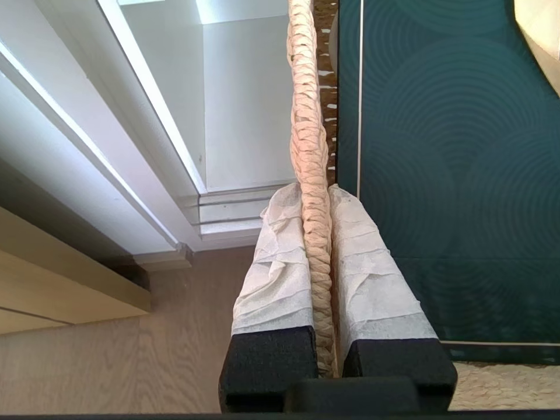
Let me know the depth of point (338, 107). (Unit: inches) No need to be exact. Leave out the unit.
7
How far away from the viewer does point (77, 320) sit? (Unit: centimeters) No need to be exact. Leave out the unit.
71
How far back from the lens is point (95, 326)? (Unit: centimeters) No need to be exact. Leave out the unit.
77
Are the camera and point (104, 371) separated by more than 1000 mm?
no
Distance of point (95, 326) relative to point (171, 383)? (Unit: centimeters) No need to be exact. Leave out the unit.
20
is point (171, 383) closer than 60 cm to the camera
no
